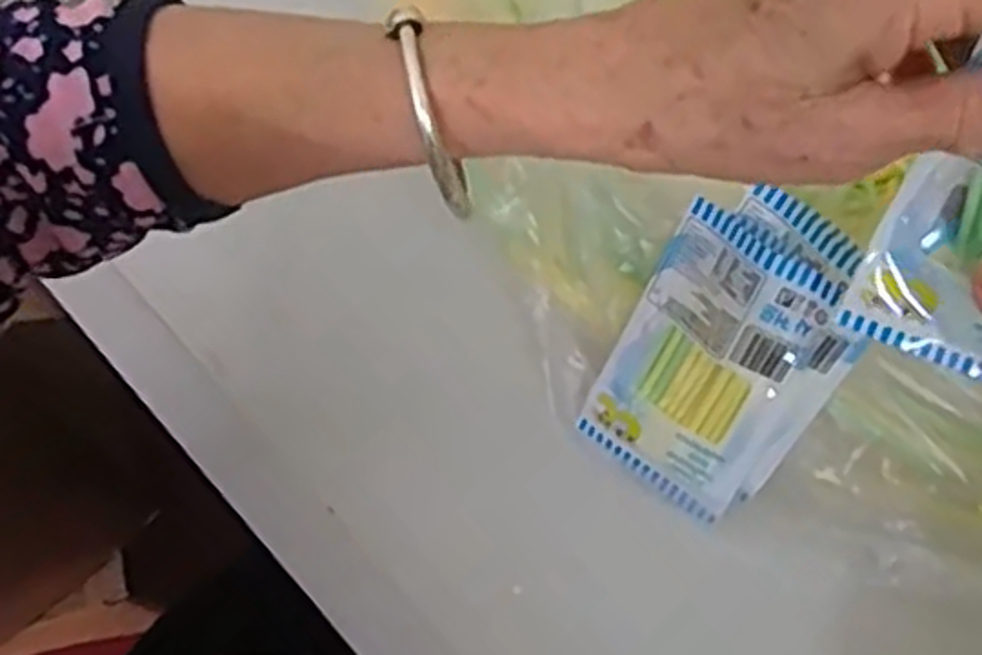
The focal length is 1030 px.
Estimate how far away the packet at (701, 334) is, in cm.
36.6
